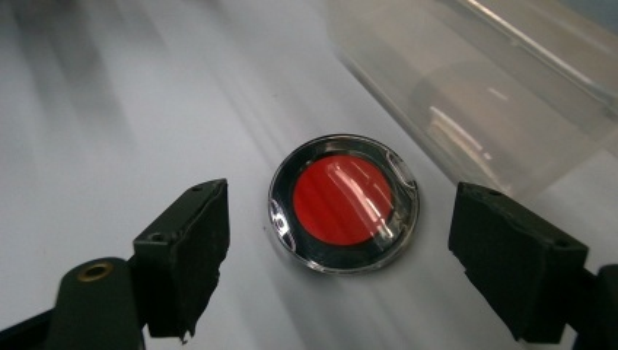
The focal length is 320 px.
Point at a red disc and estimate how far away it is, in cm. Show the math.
Location: (344, 201)
Endpoints: (293, 200), (391, 200)
Apparent size = 391 - 293 = 98 px
True size ~ 4.0 cm
Distance = focal length * true size / apparent size = 320 * 4.0 / 98 = 13.1 cm
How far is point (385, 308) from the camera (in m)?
0.118
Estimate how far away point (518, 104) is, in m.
0.155
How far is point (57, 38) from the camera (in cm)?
20.6
